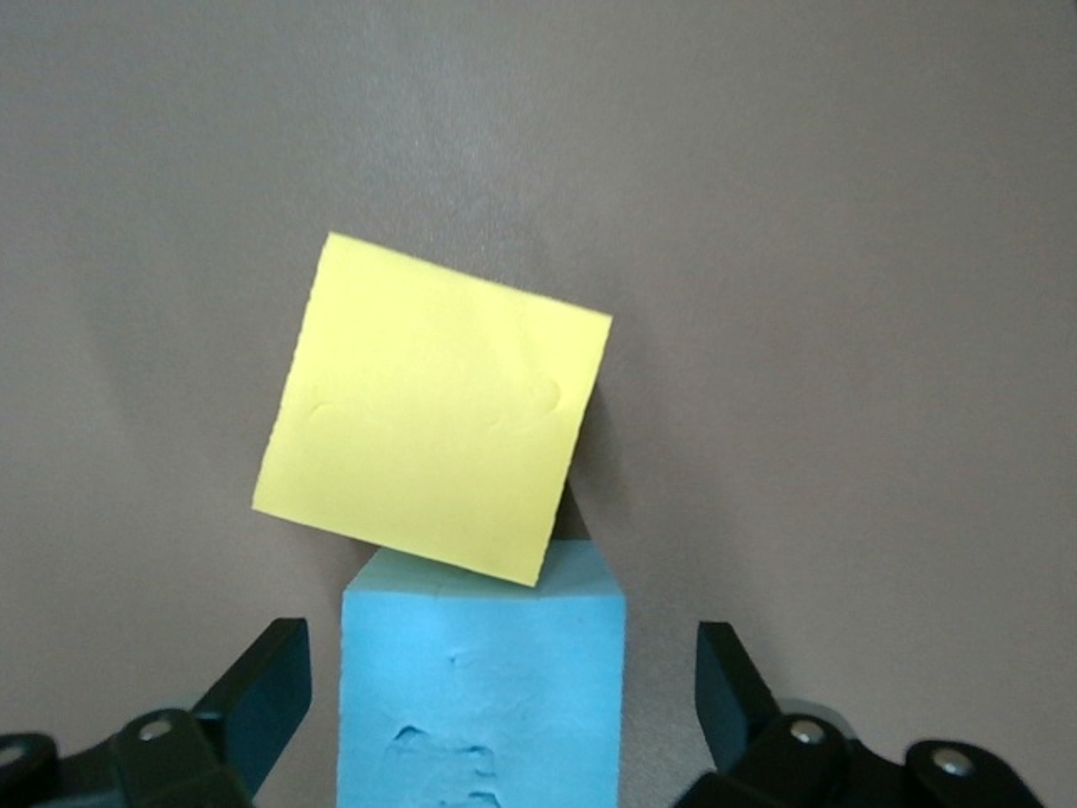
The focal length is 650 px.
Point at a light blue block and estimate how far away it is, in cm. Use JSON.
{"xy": [480, 682], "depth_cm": 14.0}
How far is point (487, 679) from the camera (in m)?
0.140
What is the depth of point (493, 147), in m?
0.198
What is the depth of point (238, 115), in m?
0.194
